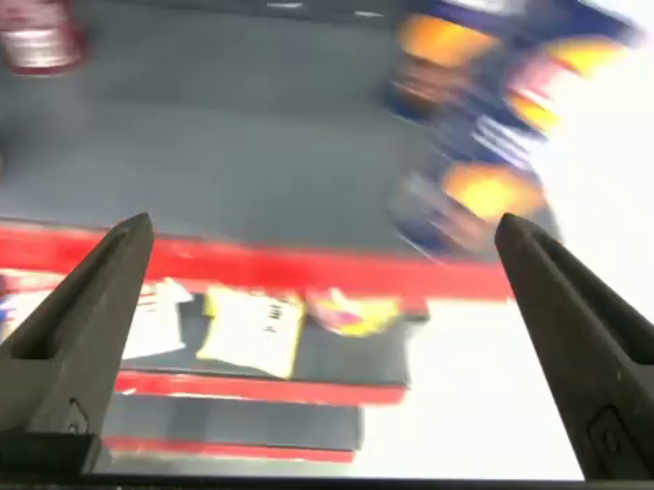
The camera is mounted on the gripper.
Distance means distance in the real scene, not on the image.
Q1. Measure the spot at pixel (547, 448) to the spot at pixel (284, 312), straight line.
A1. Around 96.2 cm

Q2. How far from the camera would you say the spot at pixel (405, 108) is?
A2. Around 41.8 cm

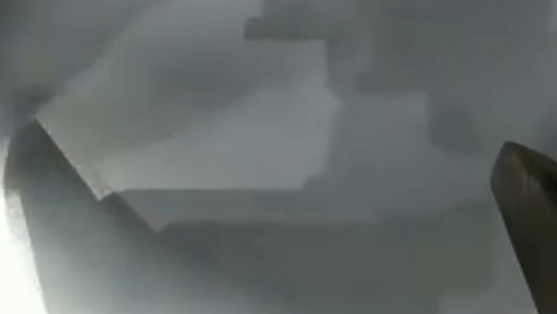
Q3. Measure the spot at pixel (254, 141) to the spot at pixel (177, 147), straight line.
A3. Around 1.7 cm

Q4. How far from the camera would you say the spot at pixel (246, 43) is?
A4. Around 15.0 cm

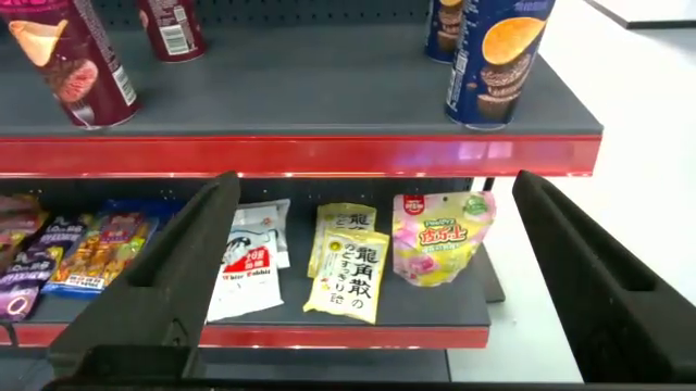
Q5. Measure the spot at pixel (637, 124) to the spot at pixel (575, 248), straight line.
A5. Around 237.6 cm

Q6. How far from the camera would you say the spot at pixel (375, 213) is?
A6. Around 81.5 cm

